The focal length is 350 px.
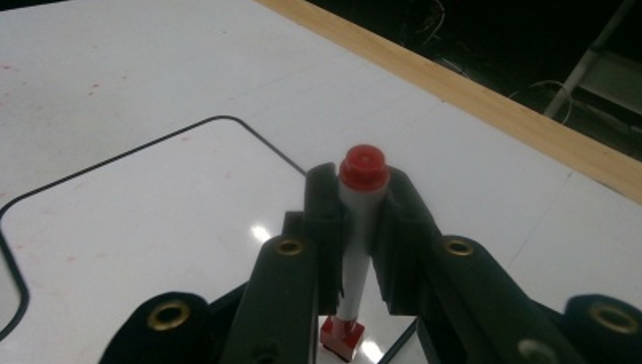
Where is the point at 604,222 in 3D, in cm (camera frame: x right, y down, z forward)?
(19.7, 2.8, 23.7)

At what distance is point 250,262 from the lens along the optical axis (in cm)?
18.8

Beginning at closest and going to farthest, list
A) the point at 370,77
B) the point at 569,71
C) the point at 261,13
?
the point at 370,77
the point at 261,13
the point at 569,71

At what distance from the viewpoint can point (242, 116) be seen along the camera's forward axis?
0.282m

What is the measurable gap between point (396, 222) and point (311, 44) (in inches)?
13.54

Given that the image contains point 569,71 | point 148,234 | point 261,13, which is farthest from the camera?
point 569,71

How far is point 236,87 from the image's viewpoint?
311 mm

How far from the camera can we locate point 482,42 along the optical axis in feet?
5.325

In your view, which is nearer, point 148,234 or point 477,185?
point 148,234

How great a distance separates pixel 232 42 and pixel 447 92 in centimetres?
23.5

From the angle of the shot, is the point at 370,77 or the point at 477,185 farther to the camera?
the point at 370,77

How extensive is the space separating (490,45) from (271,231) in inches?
68.43

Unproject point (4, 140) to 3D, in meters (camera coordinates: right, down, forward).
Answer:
(-0.218, -0.029, 0.240)

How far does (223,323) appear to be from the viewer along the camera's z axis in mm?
64

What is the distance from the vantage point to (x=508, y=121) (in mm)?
346

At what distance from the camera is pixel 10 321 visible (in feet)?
0.524

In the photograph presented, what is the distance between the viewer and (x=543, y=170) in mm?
269

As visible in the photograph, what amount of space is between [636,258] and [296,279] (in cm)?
25.9

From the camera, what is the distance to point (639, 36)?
1127mm

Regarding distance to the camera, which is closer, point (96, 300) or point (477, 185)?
point (96, 300)

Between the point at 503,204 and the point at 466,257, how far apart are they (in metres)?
0.199

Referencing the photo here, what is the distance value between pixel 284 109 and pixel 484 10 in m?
1.643

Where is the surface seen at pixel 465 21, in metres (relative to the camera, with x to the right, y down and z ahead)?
(0.688, -0.765, 1.649)
